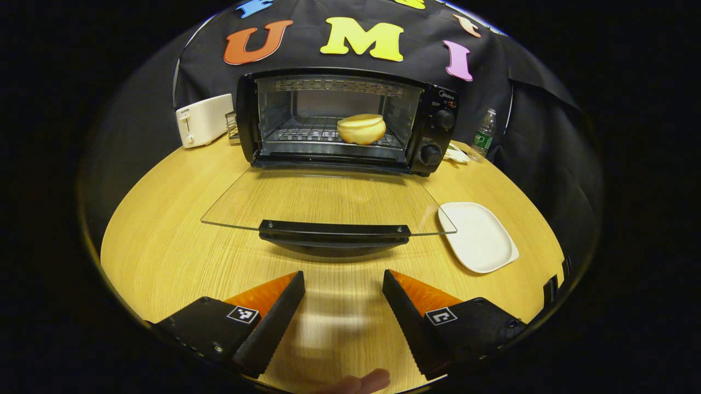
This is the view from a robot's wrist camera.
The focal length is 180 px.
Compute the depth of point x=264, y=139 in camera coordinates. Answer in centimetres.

27.5 cm

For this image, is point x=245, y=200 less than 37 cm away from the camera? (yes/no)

Yes

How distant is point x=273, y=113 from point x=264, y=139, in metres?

0.072 m

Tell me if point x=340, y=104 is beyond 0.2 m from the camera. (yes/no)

Yes

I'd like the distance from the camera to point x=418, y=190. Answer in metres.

0.293 m

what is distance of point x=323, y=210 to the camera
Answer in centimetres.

23.5 cm

